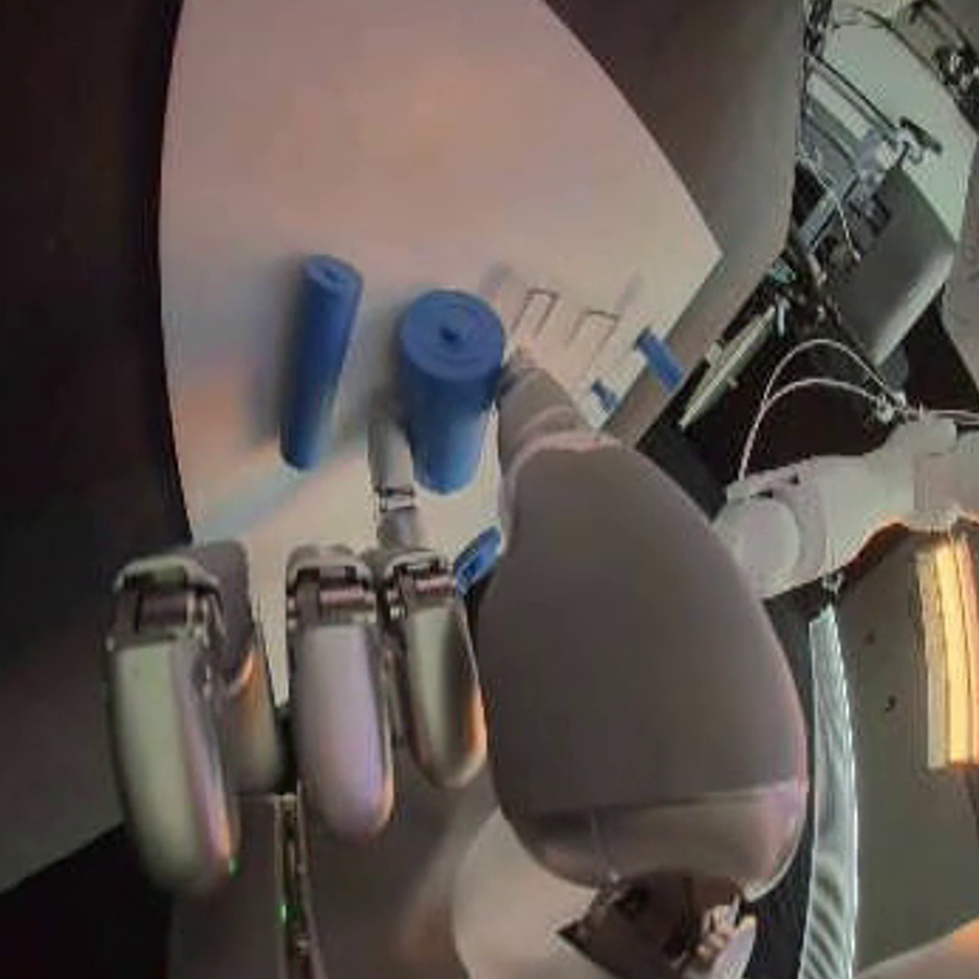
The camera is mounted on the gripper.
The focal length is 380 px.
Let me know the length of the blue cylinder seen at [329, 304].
4.8 centimetres

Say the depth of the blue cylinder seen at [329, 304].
7.5 centimetres

